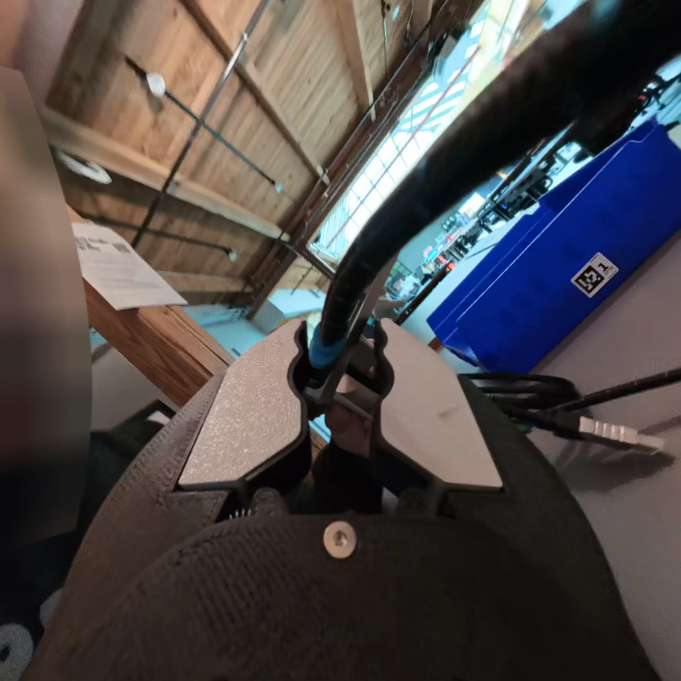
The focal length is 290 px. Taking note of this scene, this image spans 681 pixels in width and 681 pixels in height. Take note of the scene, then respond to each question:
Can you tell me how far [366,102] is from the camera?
4.399 metres

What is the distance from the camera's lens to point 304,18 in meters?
2.880

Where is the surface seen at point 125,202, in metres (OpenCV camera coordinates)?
(-2.067, -1.330, 2.750)

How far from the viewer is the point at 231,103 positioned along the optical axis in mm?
2905

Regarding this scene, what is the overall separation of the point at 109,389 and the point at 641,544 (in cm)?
410.2

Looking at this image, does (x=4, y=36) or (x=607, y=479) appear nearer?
(x=607, y=479)

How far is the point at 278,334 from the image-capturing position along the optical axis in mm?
113

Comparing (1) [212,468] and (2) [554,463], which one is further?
(2) [554,463]

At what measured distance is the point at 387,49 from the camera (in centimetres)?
422.7

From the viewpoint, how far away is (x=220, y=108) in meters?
2.849

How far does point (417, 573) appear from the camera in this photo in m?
0.046

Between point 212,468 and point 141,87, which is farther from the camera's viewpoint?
point 141,87

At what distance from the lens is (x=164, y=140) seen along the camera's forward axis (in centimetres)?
264.1

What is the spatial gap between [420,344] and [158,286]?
117.2cm

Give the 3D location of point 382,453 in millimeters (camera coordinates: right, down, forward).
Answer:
(10, 28, 71)

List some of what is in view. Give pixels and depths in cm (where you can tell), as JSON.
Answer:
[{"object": "switch", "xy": [344, 368]}, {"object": "blue collar", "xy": [326, 350], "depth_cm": 11.4}, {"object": "blue bin", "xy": [552, 294], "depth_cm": 31.3}, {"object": "silver plug", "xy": [619, 436], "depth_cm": 16.5}]

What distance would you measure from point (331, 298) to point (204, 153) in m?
3.850

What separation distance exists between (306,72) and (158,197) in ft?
7.959
